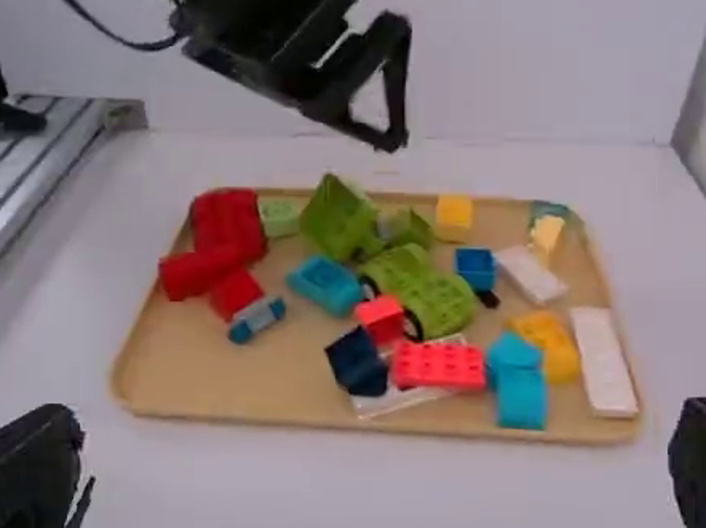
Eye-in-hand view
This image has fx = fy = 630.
Input: On which side of the yellow block located at (542, 327), right or left as the camera sees it, should a brace go so it doesn't tip when the gripper pushes it sideways?
Output: Right.
Input: Pushing the yellow block located at (542, 327) from its left side in the image, would it travel toward the edge or the middle of the photo?
Output: The edge.
